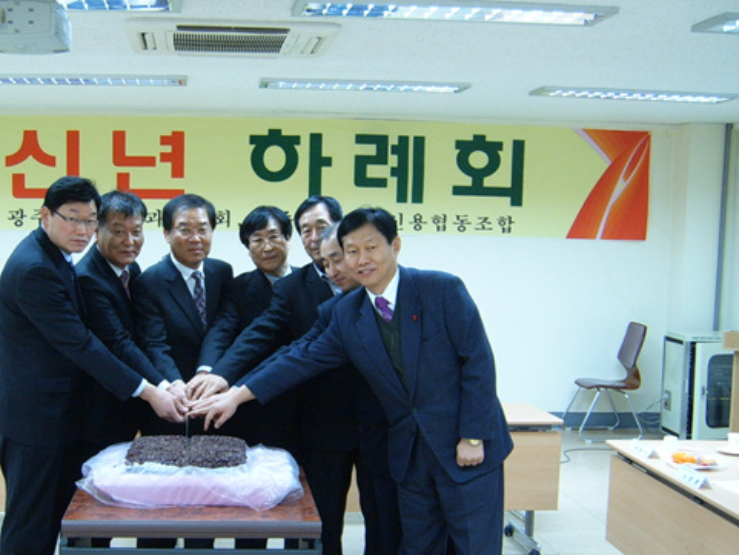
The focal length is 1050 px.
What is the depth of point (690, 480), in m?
3.764
